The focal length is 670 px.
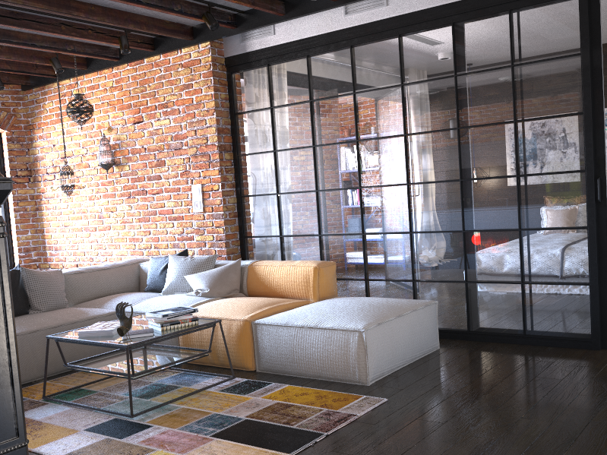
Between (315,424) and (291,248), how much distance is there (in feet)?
8.81

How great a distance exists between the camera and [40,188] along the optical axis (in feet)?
25.3

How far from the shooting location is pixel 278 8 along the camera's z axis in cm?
537

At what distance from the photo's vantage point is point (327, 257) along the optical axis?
5.69 meters

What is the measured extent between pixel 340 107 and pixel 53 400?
308 centimetres

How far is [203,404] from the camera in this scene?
3.82 meters

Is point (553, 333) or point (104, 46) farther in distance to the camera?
point (104, 46)

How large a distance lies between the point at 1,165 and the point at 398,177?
495 centimetres

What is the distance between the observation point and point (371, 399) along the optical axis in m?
3.69

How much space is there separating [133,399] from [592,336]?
2.99 m

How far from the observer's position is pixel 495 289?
485cm

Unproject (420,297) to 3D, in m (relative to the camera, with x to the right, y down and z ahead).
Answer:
(0.91, 0.54, 5.20)

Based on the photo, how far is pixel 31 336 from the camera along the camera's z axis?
4.63 metres

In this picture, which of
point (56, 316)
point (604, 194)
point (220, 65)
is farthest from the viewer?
point (220, 65)

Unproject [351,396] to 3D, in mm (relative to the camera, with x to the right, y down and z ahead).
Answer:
(270, 955, 3770)

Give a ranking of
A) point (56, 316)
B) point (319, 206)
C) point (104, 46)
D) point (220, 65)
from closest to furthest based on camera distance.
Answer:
point (56, 316) → point (319, 206) → point (220, 65) → point (104, 46)

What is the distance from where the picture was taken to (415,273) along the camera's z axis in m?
5.21

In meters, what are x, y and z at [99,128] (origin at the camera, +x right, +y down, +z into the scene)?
(-2.12, -1.02, 7.01)

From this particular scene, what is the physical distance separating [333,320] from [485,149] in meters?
1.69

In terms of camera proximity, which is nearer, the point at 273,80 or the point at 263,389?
the point at 263,389

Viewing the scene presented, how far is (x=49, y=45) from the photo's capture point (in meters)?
6.04

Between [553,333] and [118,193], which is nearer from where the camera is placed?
[553,333]

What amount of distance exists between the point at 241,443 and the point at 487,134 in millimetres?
2840
